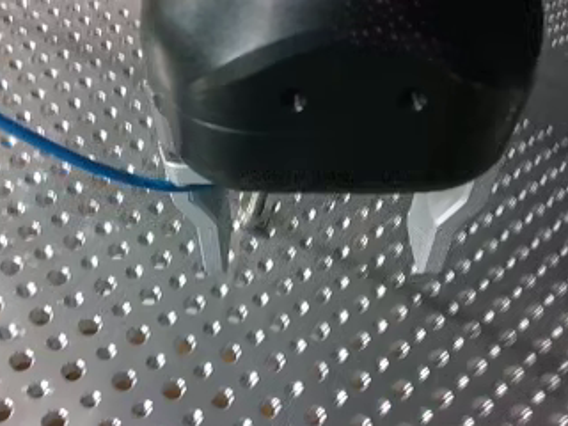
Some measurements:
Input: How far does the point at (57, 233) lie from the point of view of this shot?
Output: 10 in
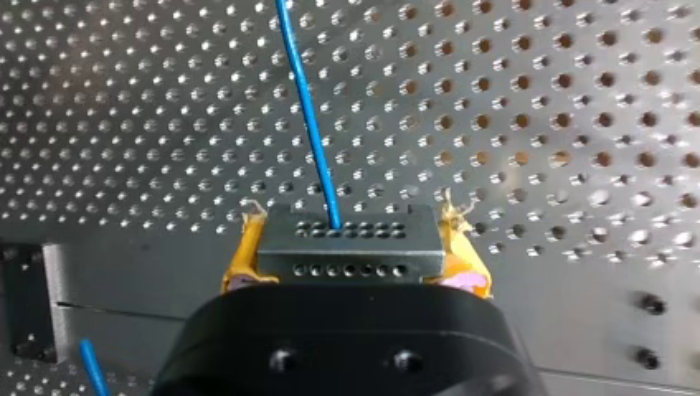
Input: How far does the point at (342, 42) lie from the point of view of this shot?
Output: 11 in
